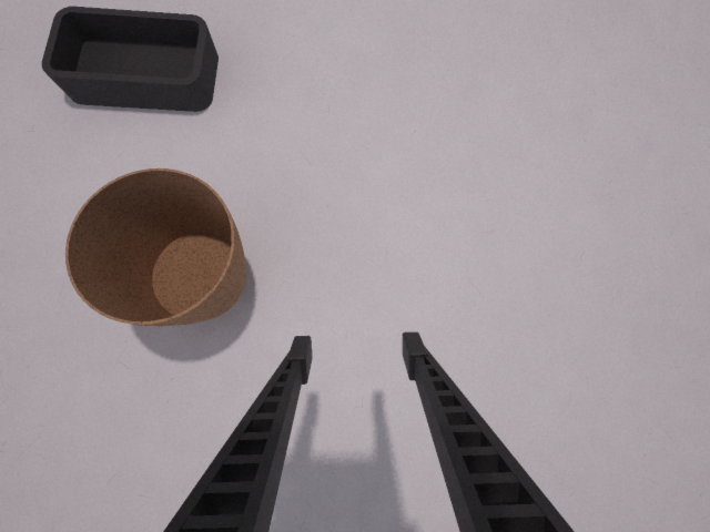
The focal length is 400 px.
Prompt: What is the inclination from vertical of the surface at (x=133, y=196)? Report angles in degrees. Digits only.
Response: 5

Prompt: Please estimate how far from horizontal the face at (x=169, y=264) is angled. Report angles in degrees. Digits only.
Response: 0

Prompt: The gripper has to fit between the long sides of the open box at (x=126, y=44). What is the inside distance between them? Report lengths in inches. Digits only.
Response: 2

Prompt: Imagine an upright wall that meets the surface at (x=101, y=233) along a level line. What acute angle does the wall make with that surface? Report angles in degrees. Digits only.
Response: 5

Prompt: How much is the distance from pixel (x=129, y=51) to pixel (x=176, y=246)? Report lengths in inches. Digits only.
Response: 7

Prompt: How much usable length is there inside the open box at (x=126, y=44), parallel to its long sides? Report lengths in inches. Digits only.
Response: 4

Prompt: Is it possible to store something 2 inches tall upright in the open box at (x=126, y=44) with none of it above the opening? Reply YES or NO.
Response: NO

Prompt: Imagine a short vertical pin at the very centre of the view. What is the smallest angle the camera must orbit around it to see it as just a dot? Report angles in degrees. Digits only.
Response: 15

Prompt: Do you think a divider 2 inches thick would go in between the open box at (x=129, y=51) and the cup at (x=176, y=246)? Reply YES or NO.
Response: YES

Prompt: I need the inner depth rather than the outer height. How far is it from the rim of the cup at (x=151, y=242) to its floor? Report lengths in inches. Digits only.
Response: 3

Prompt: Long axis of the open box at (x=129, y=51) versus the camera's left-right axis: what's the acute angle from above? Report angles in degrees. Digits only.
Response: 2

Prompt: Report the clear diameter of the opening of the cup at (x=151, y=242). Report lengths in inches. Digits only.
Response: 3

